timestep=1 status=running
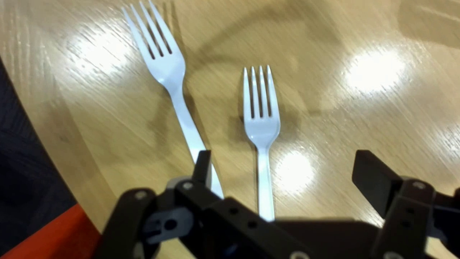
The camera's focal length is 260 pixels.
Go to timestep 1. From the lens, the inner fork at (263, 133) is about 199 millimetres away.
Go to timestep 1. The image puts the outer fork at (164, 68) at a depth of 181 millimetres.
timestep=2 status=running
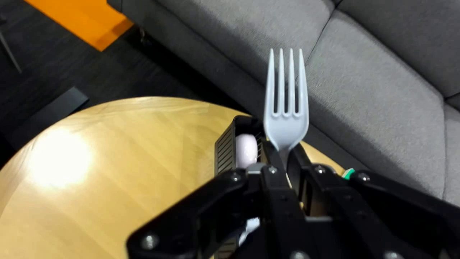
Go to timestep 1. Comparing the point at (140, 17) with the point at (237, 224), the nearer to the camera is the point at (237, 224).
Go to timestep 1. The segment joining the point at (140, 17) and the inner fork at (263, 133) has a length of 116 millimetres.
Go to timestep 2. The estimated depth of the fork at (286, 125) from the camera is 164 millimetres.
